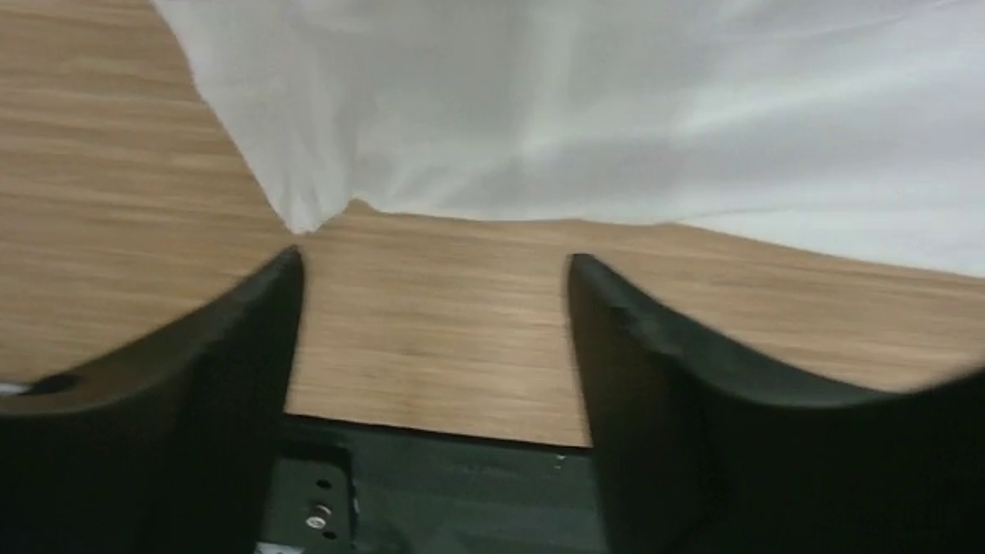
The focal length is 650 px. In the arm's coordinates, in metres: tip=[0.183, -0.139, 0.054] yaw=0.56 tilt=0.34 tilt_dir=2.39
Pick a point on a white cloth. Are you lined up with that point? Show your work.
White cloth: at (614, 2)
Spot straight below the gripper: (456, 167)
Offset right in the image: about 0.037 m
Offset up in the image: about 0.050 m
Image right, in the arm's axes = (cos(yaw), sin(yaw)) = (cos(0.56), sin(0.56)) = (0.847, 0.531)
Image up, in the arm's axes = (-sin(yaw), cos(yaw)) = (-0.531, 0.847)
Move = offset right * image right + offset up * image up = 0.037 * (0.847, 0.531) + 0.050 * (-0.531, 0.847) = (0.005, 0.062) m
Goal = tip + move = (0.183, -0.139) + (0.005, 0.062) = (0.188, -0.077) m
Distance to move = sqrt(0.005^2 + 0.062^2) = 0.062 m
Lined up (within 0.02 m)? 0.062 >= 0.02, so no
